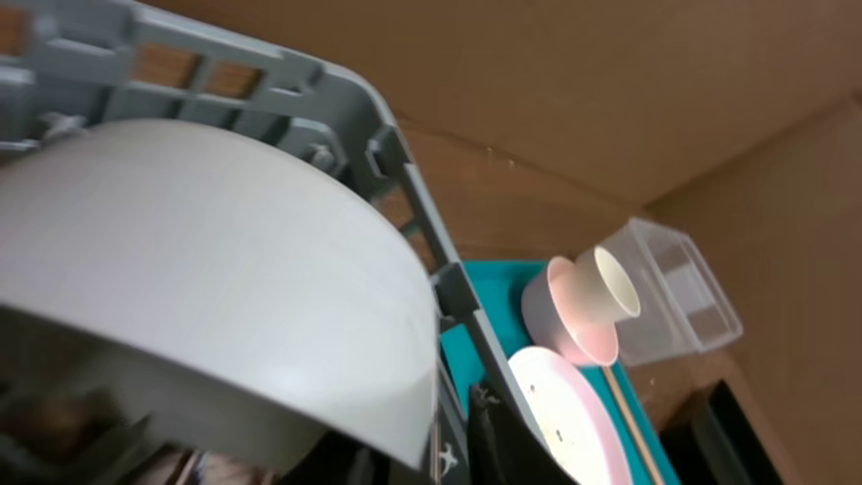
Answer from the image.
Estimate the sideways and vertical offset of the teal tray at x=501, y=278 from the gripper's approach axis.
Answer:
Go 7.3 centimeters to the right and 16.2 centimeters down.
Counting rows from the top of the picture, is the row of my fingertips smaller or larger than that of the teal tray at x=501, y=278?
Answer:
The row number is larger for the fingertips.
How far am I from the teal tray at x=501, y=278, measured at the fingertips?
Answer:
Close to 37.1 centimeters.
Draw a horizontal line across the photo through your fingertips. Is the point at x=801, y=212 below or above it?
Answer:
The point at x=801, y=212 appears above the fingertips in the photo.
